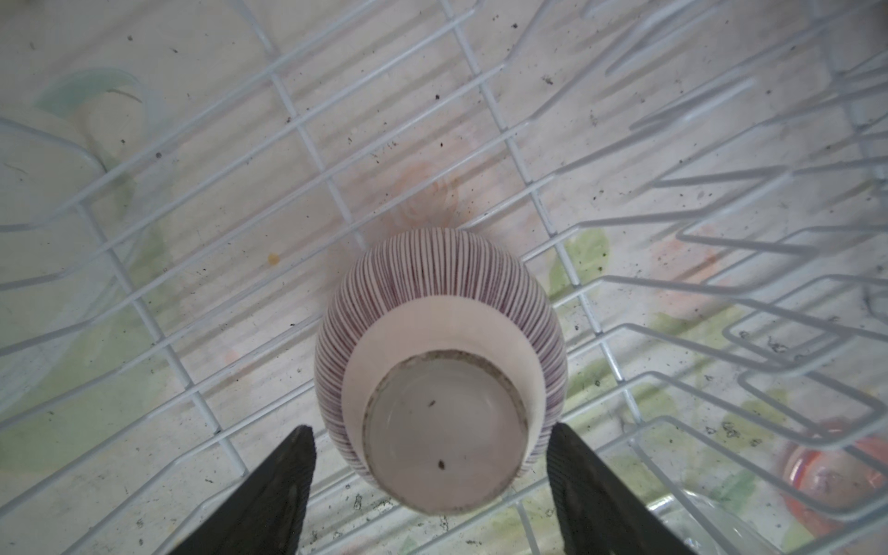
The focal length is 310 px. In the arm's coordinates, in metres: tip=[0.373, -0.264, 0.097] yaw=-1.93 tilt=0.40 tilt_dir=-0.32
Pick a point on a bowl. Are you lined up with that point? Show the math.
Bowl: pixel (442, 359)
Spot straight below the gripper: (430, 443)
Gap right in the picture: about 0.003 m
Gap up in the picture: about 0.027 m
Picture right, in the arm's axes = (cos(yaw), sin(yaw)) = (cos(-1.93), sin(-1.93)) = (-0.352, -0.936)
Picture up, in the arm's axes = (-sin(yaw), cos(yaw)) = (0.936, -0.352)
Move = gap right * picture right + gap up * picture up = 0.003 * (-0.352, -0.936) + 0.027 * (0.936, -0.352) = (0.024, -0.012) m
New position = tip + move = (0.373, -0.264) + (0.024, -0.012) = (0.397, -0.276) m
Distance to move = sqrt(0.024^2 + (-0.012)^2) = 0.027 m
Lined up (within 0.02 m)? 0.027 >= 0.02, so no
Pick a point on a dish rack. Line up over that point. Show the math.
Dish rack: pixel (621, 135)
Spot straight below the gripper: (430, 443)
Gap right in the picture: about 0.101 m
Gap up in the picture: about 0.110 m
Picture right, in the arm's axes = (cos(yaw), sin(yaw)) = (cos(-1.93), sin(-1.93)) = (-0.352, -0.936)
Picture up, in the arm's axes = (-sin(yaw), cos(yaw)) = (0.936, -0.352)
Move = gap right * picture right + gap up * picture up = 0.101 * (-0.352, -0.936) + 0.110 * (0.936, -0.352) = (0.067, -0.133) m
New position = tip + move = (0.373, -0.264) + (0.067, -0.133) = (0.440, -0.397) m
Distance to move = sqrt(0.067^2 + (-0.133)^2) = 0.149 m
Lined up already (within 0.02 m)? 0.149 >= 0.02, so no
